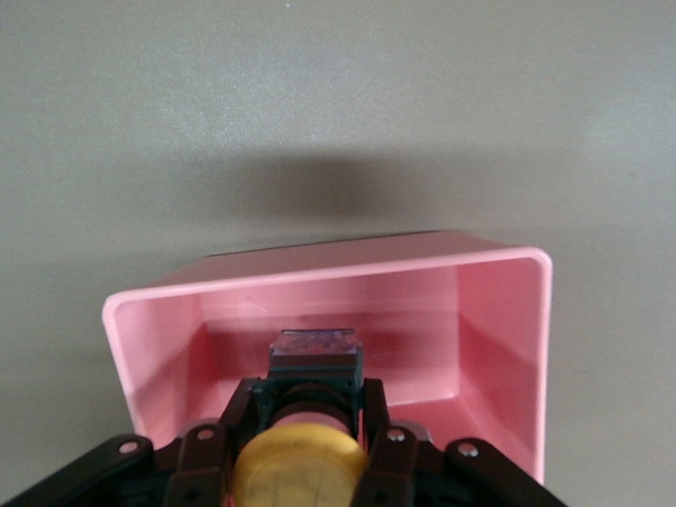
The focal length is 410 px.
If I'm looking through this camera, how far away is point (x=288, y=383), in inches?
Looks like 6 in.
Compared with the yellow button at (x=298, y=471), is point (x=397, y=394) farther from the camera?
yes
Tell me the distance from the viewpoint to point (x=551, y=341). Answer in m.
Its depth is about 0.22 m.
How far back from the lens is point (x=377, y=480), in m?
The camera is 0.09 m from point (x=377, y=480).
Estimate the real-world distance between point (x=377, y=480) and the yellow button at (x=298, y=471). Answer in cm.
Around 2 cm, point to point.
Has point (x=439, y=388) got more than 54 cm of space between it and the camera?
no
